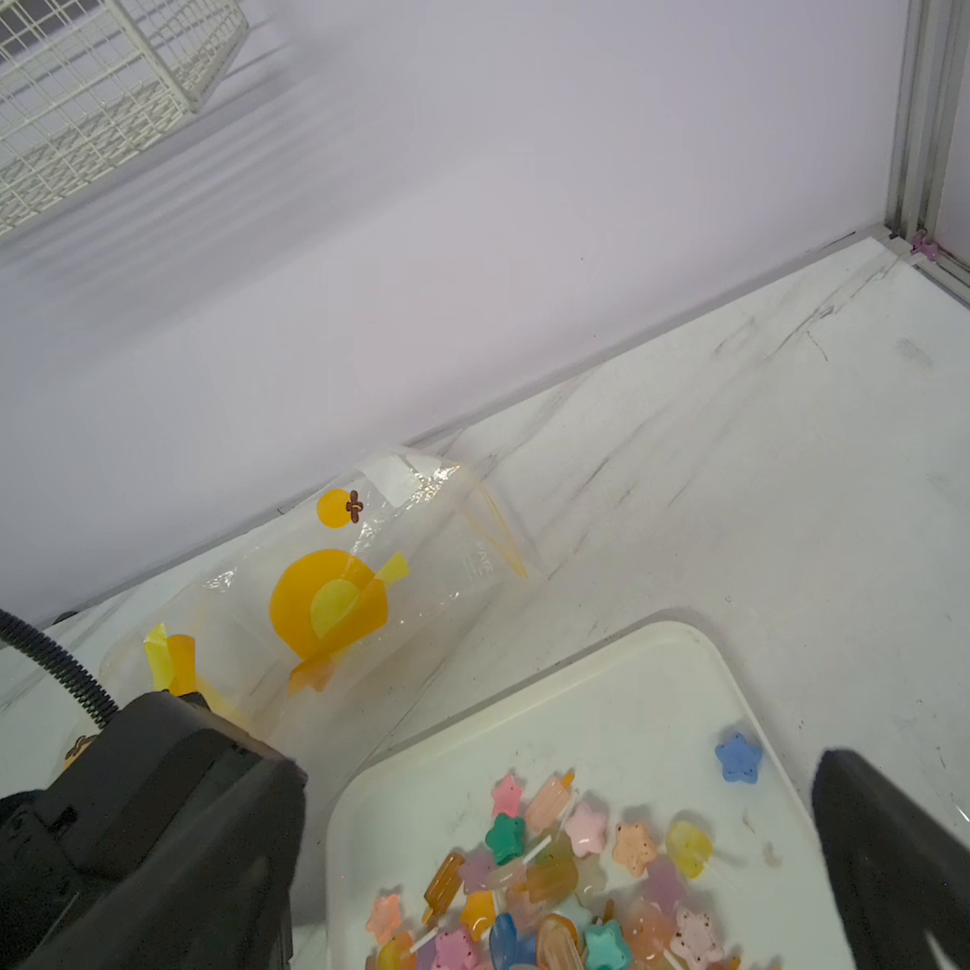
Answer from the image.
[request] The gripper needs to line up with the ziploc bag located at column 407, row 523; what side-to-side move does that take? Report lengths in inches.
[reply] Estimate: 4.6 in left.
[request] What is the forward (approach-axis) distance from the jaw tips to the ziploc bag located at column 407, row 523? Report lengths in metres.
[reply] 0.312 m.
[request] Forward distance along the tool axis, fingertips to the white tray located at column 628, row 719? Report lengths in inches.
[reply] Still 6.7 in.
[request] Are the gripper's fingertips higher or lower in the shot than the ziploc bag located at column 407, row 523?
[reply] The gripper's fingertips are lower in the shot.
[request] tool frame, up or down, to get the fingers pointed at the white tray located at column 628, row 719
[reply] In gripper coordinates, the vertical direction toward the white tray located at column 628, row 719 is down.
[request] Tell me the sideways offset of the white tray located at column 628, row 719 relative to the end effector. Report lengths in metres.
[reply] Roughly 0.046 m right for the white tray located at column 628, row 719.
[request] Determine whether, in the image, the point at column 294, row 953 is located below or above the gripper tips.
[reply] In the image, the point at column 294, row 953 is below the gripper tips.
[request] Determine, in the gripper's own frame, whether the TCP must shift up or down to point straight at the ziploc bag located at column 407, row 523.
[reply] To aim directly at the ziploc bag located at column 407, row 523, the end effector must shift, in its own frame, down.
